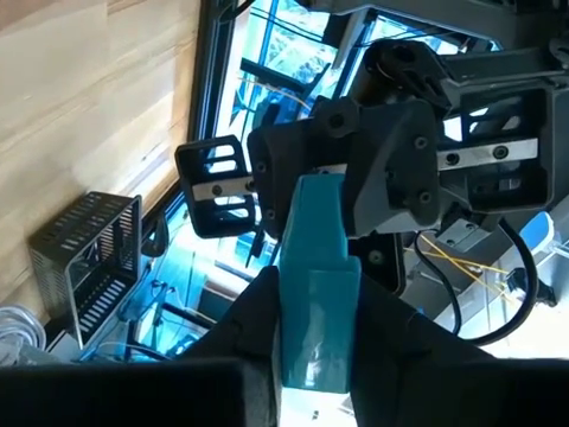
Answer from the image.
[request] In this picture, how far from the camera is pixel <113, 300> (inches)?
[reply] About 18.3 in.
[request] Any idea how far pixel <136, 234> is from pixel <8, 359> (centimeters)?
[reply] Just about 17.0 cm.
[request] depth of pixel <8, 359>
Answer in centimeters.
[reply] 31.2 cm, roughly.
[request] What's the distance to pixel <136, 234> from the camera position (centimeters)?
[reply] Somewhere near 43.8 cm.
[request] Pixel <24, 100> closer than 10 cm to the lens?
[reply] nope
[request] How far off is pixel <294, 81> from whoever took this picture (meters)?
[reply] About 2.496 m.
